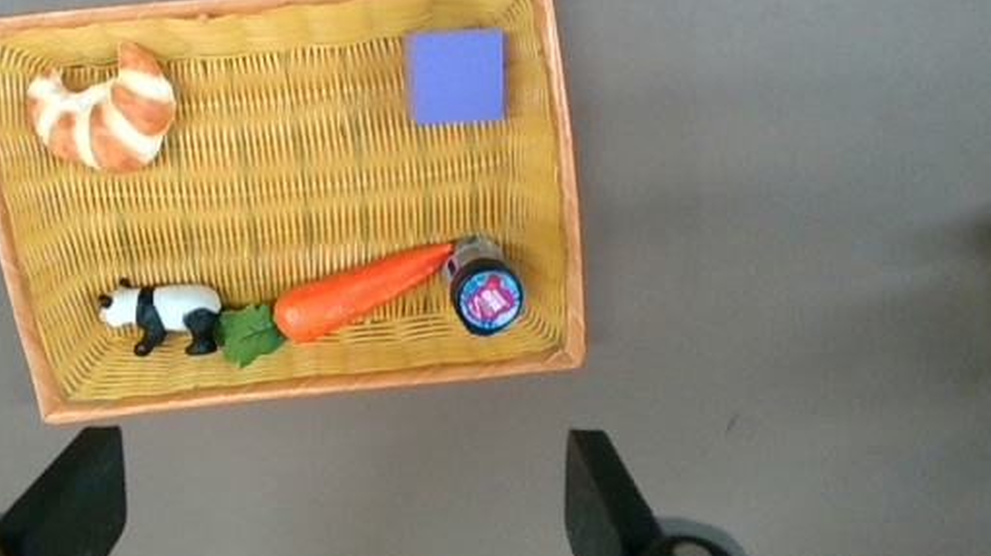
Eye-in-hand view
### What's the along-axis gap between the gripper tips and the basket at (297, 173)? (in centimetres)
41.7 centimetres

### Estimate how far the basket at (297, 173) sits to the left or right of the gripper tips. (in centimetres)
Left 6.3 centimetres

